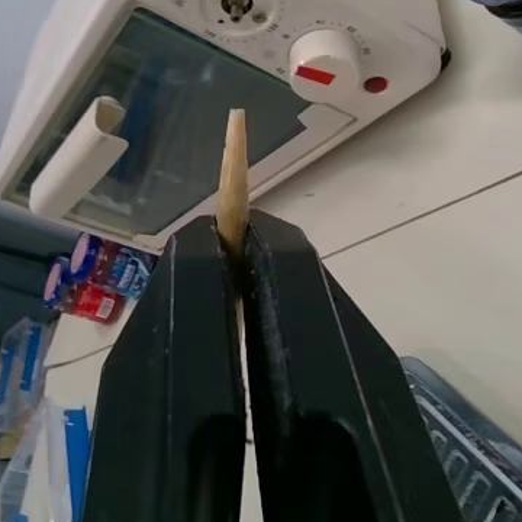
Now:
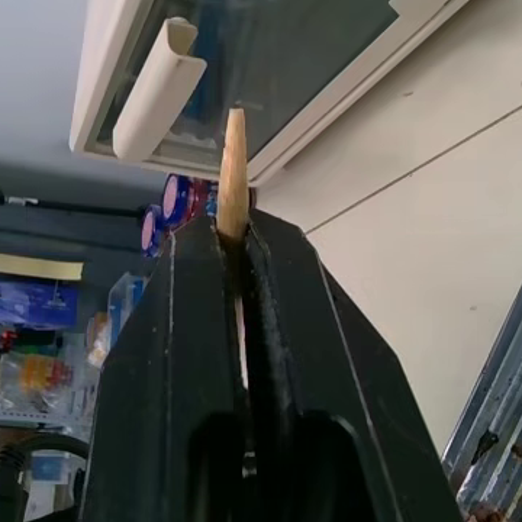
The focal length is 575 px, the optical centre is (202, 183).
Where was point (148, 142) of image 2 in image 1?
[65, 202]
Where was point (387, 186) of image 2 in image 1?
hidden
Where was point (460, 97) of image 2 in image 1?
[351, 207]
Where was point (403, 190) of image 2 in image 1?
hidden
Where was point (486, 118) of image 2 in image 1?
[369, 229]
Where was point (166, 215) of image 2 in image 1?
[72, 270]
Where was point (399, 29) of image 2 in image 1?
[306, 139]
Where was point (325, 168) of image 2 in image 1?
hidden
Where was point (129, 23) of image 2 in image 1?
[63, 93]
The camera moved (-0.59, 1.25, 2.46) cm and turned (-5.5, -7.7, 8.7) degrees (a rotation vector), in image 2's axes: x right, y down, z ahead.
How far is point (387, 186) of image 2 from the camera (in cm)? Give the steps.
Match in image 1: hidden, so can't triangulate
Estimated depth ≈ 39.8 cm
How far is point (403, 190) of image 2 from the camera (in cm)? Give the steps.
Match in image 1: hidden, so can't triangulate
Estimated depth ≈ 37.9 cm
